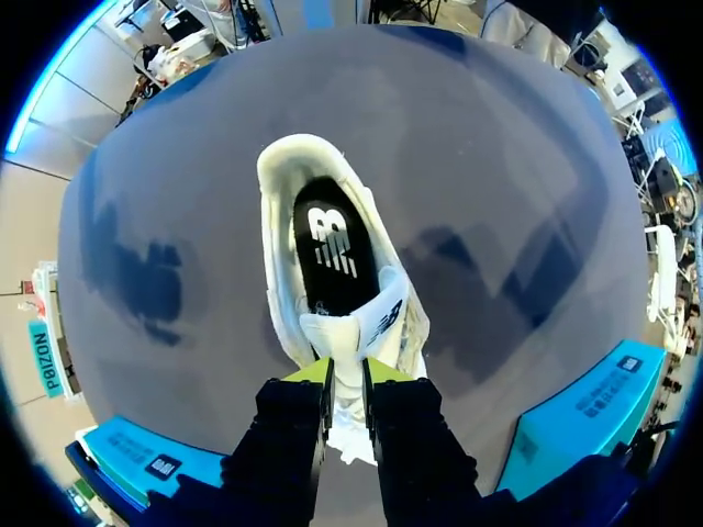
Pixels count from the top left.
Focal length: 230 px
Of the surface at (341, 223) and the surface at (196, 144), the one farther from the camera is the surface at (196, 144).
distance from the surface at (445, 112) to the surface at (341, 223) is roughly 7.9 in
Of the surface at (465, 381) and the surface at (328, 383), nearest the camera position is the surface at (328, 383).
